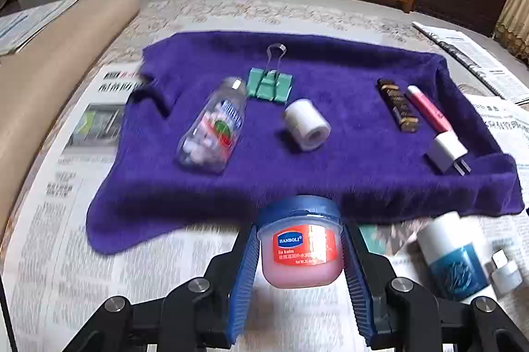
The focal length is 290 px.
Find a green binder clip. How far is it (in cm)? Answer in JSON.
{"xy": [268, 84], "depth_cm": 26.7}
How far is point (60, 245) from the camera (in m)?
0.15
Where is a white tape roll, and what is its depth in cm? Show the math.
Position in the image: (307, 127)
Edges: (291, 104), (320, 144)
Size in pixels = sqrt((320 - 291)**2 + (144 - 104)**2) = 49 px
True size ~ 4.0 cm
Distance = focal length * true size / size in pixels = 290 * 4.0 / 49 = 23.7 cm
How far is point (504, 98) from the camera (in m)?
0.39
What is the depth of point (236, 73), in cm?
29.2
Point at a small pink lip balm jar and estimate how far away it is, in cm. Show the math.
Position in the image: (299, 229)
Edges: (260, 244), (340, 238)
Size in pixels = sqrt((340 - 260)**2 + (244 - 238)**2) = 80 px
True size ~ 3.2 cm
Distance = focal length * true size / size in pixels = 290 * 3.2 / 80 = 11.6 cm
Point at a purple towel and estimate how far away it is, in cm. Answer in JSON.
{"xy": [325, 66], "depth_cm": 32.8}
